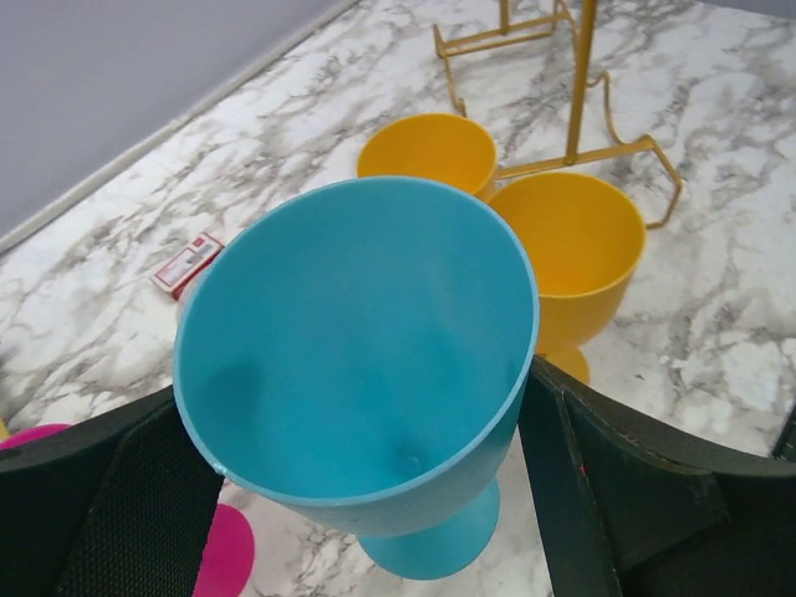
how far ahead along the gripper direction is the gold rack at 581,55
I need it in cm.

27.8

How far should you strafe to line up with the gold rack at 581,55? I need it in cm. Count right as positive.

13.8

